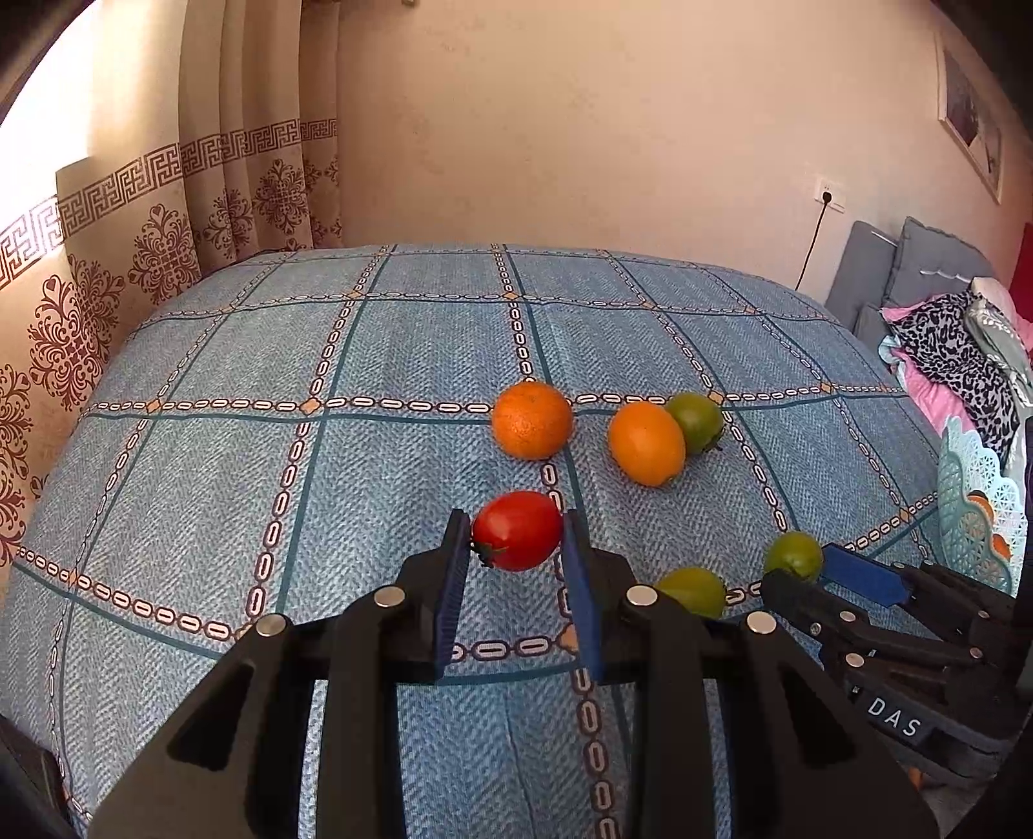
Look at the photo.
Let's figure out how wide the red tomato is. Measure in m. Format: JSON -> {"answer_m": 0.027}
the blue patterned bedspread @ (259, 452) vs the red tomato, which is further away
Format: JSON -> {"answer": "blue patterned bedspread"}
